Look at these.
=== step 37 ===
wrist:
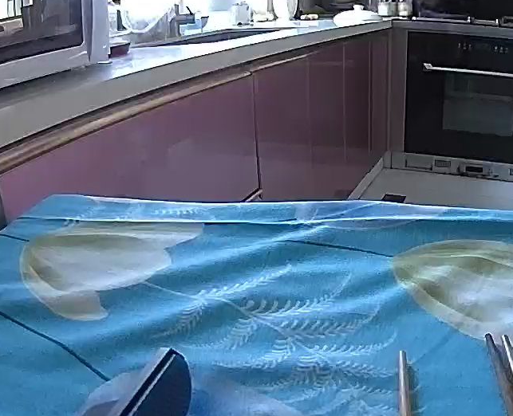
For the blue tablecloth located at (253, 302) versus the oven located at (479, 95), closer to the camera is the blue tablecloth.
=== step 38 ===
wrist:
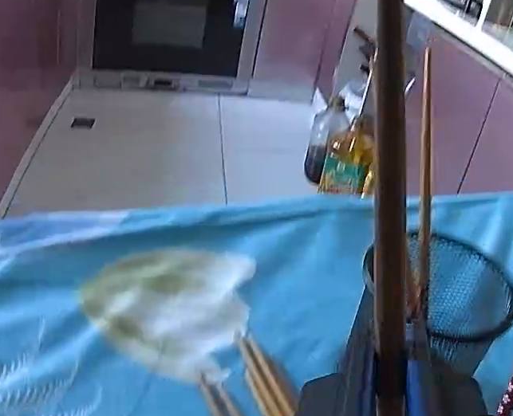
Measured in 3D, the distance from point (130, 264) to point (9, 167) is 1327 mm.
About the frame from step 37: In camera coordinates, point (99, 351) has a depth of 268 mm.
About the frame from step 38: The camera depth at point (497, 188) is 924 mm.
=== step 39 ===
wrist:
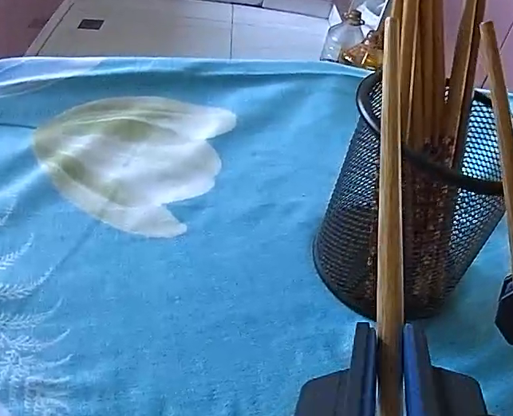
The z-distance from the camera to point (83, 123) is 286 mm.
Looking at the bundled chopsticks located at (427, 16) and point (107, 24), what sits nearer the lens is the bundled chopsticks located at (427, 16).
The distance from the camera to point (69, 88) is 299 mm.
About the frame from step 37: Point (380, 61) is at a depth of 2060 mm.
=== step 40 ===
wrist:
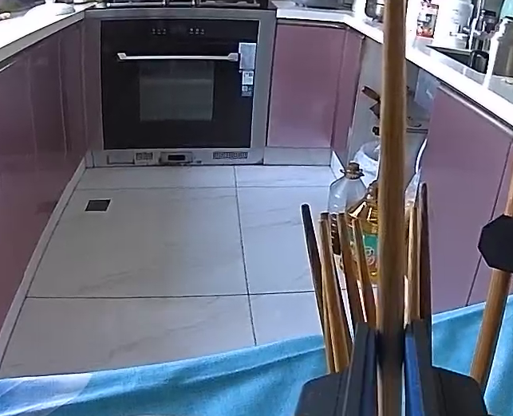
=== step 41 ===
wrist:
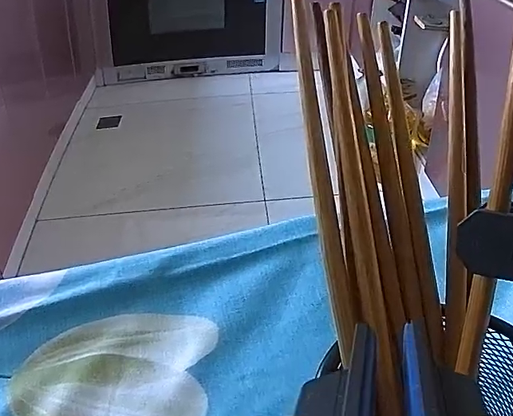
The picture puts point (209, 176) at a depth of 1619 mm.
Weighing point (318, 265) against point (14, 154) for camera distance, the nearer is point (318, 265).
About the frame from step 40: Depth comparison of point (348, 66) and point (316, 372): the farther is point (348, 66).
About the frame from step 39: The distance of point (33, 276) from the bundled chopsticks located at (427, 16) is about 211 mm.
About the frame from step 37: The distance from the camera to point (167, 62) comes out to 843 mm.
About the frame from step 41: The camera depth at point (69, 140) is 1818 mm.
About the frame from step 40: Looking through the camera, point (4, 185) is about 1302 mm away.
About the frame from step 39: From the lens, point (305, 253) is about 245 mm away.
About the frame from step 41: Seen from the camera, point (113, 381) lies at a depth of 256 mm.
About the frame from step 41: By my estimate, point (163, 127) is 1878 mm from the camera.
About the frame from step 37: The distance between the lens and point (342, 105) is 1697 mm.
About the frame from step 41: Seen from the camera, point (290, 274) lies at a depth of 310 mm.
